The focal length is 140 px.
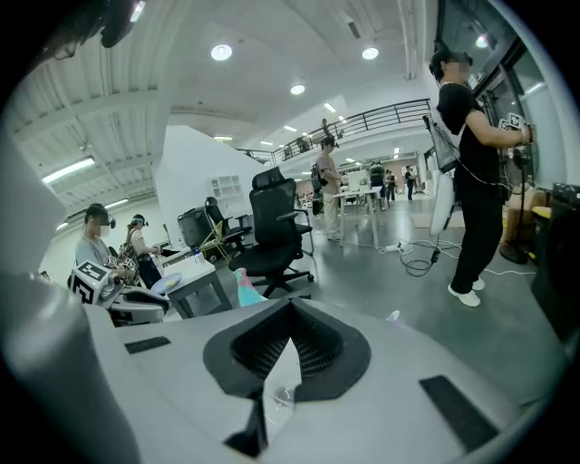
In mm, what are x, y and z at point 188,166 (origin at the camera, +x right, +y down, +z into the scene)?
(-2460, -1575, 2664)

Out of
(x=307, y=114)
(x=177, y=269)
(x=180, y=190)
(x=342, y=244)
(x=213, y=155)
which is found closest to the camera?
(x=177, y=269)

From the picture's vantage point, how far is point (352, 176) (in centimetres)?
170.3

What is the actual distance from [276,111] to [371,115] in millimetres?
4308

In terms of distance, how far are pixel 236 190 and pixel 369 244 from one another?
12.435 feet

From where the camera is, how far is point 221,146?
3476 mm

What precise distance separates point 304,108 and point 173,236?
7361mm

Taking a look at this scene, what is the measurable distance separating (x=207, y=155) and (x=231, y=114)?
398.6 centimetres

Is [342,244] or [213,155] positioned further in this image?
[213,155]

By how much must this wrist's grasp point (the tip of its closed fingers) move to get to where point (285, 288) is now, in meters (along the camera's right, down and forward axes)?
(-0.036, 0.433, 1.006)

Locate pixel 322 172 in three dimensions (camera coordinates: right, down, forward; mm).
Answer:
(472, -894, 1953)

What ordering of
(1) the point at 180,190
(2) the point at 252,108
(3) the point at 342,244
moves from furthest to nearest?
1. (2) the point at 252,108
2. (1) the point at 180,190
3. (3) the point at 342,244

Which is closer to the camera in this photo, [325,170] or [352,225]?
[325,170]

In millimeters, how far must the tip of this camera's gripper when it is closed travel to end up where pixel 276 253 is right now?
936

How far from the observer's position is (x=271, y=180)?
4.074 feet

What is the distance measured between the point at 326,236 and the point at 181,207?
3118mm

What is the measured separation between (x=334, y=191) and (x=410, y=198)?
4666 mm

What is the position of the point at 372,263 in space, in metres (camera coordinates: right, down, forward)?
(0.905, 0.351, 1.362)

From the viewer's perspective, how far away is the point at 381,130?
366.0cm

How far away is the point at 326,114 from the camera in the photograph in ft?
18.112

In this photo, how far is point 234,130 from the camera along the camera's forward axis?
6.239 meters

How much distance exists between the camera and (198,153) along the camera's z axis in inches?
112.74

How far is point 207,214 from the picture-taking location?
7.577 feet

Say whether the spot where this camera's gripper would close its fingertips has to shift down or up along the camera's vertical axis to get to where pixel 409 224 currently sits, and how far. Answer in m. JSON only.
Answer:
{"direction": "up", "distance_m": 0.189}

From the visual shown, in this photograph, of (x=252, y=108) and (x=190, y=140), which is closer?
(x=190, y=140)

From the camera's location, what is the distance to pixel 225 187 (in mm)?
3622

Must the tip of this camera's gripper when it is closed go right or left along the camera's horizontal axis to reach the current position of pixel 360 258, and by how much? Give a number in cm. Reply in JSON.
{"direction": "right", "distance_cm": 83.4}
